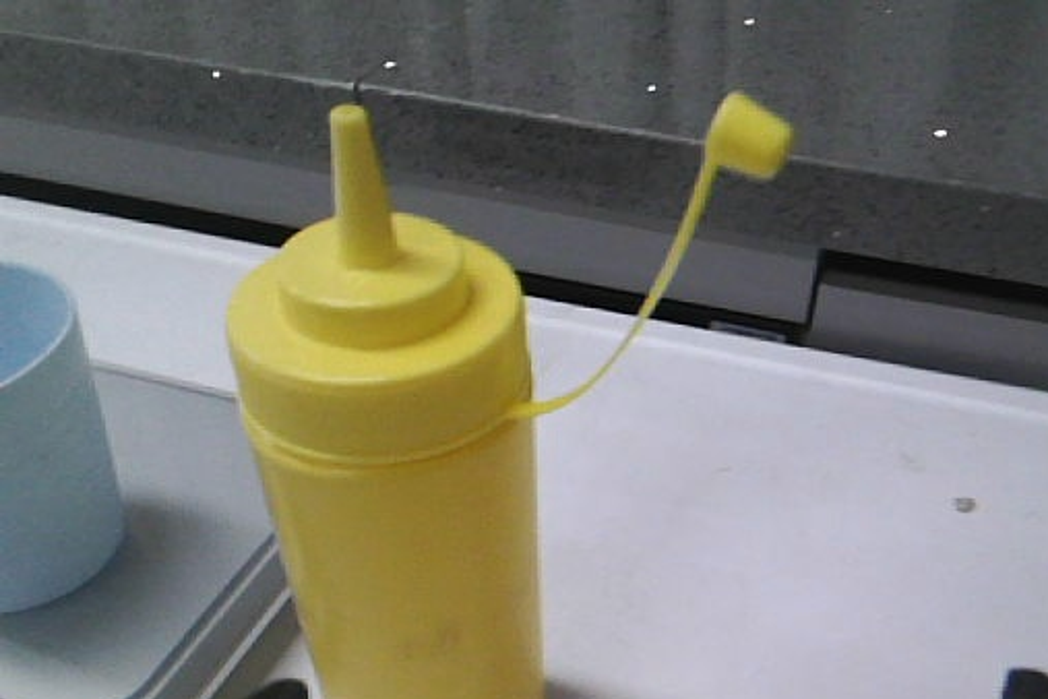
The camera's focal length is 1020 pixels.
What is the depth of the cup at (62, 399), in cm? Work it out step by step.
Actual size ~ 9.0 cm
Opposite edges: (62, 288), (62, 594)
Size in pixels = 594 - 288 = 306 px
Distance = focal length * actual size / size in pixels = 1020 * 9.0 / 306 = 30.0 cm
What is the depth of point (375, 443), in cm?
19.2
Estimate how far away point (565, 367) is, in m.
0.470
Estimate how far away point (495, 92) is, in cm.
46.8
